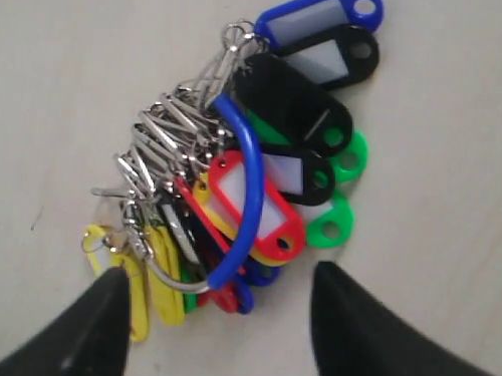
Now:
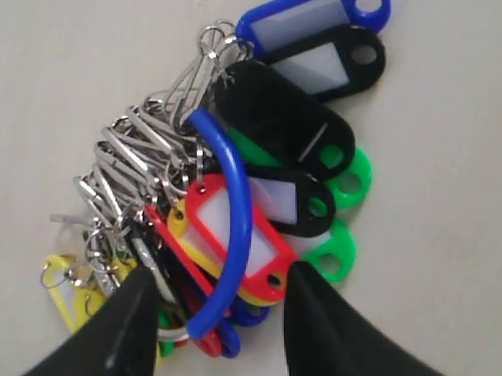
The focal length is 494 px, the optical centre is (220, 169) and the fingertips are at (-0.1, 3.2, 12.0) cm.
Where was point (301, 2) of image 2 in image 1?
[309, 5]
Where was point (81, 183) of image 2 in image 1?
[120, 160]
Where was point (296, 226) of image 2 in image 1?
[302, 196]
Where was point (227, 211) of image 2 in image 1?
[243, 183]
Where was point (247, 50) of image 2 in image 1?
[263, 45]
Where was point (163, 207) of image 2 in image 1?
[189, 181]
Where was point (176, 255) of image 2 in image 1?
[200, 219]
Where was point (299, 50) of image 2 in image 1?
[307, 45]
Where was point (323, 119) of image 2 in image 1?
[326, 105]
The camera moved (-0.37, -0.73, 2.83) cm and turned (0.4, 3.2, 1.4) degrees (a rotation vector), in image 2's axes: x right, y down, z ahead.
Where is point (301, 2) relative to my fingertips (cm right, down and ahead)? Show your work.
Same point in image 1: (309, 5)
Lens distortion: small
With the camera's turn undone = (309, 5) rotated by (-0.4, -3.2, -1.4) degrees = (277, 8)
Parallax in x = 277 - 301 = -24 px
Pixels from centre = 277 - 220 = 57 px
Depth = (focal length × move right - pixels from centre × move ahead) / parallax = (494 × (-0.37) - 57 × 2.83) / (-24) = (-182.78 - 161.31) / (-24) = -344.09 / (-24) = 14.3 cm
Right of the camera = (x - centre x) × depth / focal length = (301 - 220) × 14.3 / 494 = 2.3 cm
Down from the camera = (y - centre y) × depth / focal length = (2 - 169) × 14.3 / 494 = -4.8 cm
Offset = (right, down, depth) - fingertips = (2.3, -4.8, 14.3) - (-0.1, 3.2, 12.0) = (2.4, -8.0, 2.3) cm
If I closed now, would that point be between the fingertips? no
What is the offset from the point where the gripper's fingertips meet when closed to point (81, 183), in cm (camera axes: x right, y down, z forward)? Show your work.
Same point in image 1: (120, 160)
Lens distortion: small
With the camera's turn undone = (120, 160) rotated by (-0.4, -3.2, -1.4) degrees = (91, 166)
Parallax in y = 166 - 183 = -17 px
Pixels from centre = 166 - 169 = -3 px
Depth = (focal length × move down - pixels from centre × move ahead) / parallax = (494 × (-0.73) - (-3) × 2.83) / (-17) = (-360.62 - (-8.49)) / (-17) = -352.13 / (-17) = 20.7 cm
Right of the camera = (x - centre x) × depth / focal length = (81 - 220) × 20.7 / 494 = -5.8 cm
Down from the camera = (y - centre y) × depth / focal length = (183 - 169) × 20.7 / 494 = 0.6 cm
Offset = (right, down, depth) - fingertips = (-5.8, 0.6, 20.7) - (-0.1, 3.2, 12.0) = (-5.7, -2.6, 8.7) cm
If I closed now, would that point be between the fingertips? no
